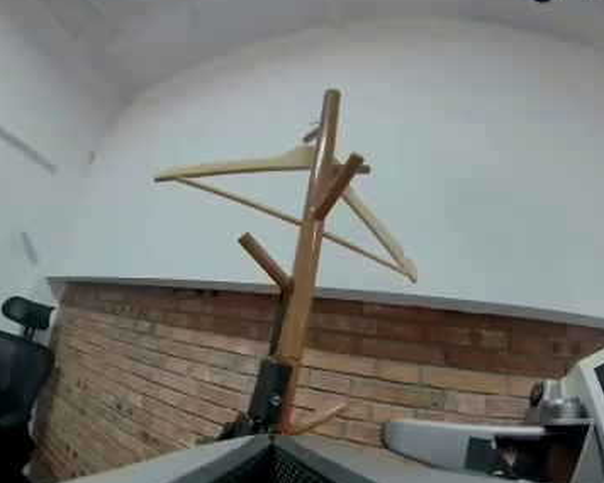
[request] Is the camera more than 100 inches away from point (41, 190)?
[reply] no
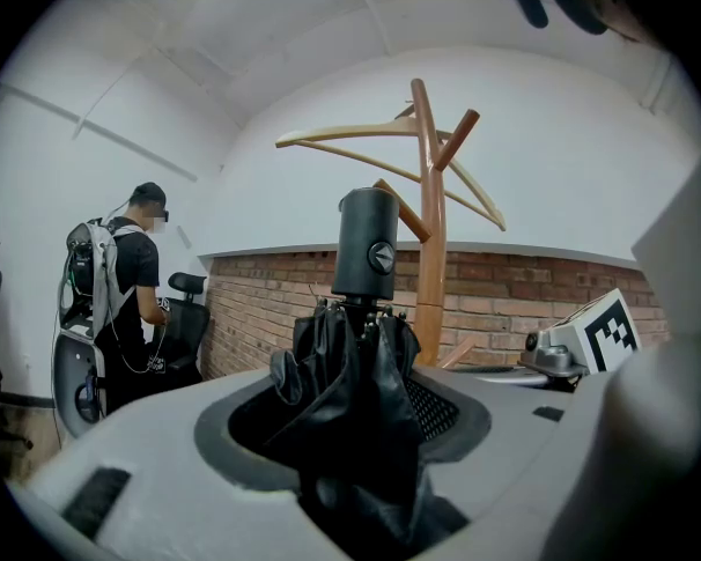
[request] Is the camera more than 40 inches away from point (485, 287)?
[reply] no
